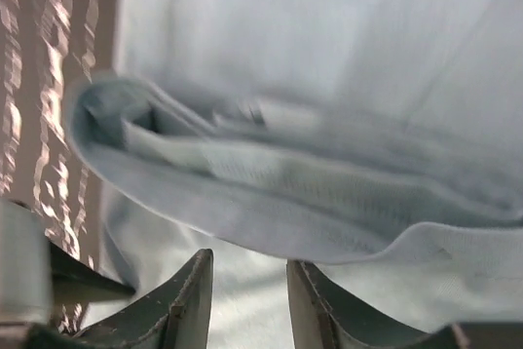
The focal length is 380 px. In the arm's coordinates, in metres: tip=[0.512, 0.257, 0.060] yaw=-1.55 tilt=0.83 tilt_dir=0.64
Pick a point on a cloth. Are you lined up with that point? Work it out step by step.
Cloth: pixel (354, 122)
Going straight down, the gripper lands at: (264, 250)
Error right in the picture ≈ 0.027 m
Error up in the picture ≈ 0.051 m
Picture right, in the arm's axes = (cos(yaw), sin(yaw)) = (cos(-1.55), sin(-1.55)) = (0.021, -1.000)
Picture up, in the arm's axes = (-sin(yaw), cos(yaw)) = (1.000, 0.021)
Move = error right · picture right + error up · picture up = 0.027 · (0.021, -1.000) + 0.051 · (1.000, 0.021) = (0.052, -0.026) m
Goal = tip + move = (0.512, 0.257) + (0.052, -0.026) = (0.564, 0.231) m
Distance to move = √(0.052² + (-0.026)²) = 0.058 m
Lined up (within 0.02 m)? 0.058 ≥ 0.02, so no
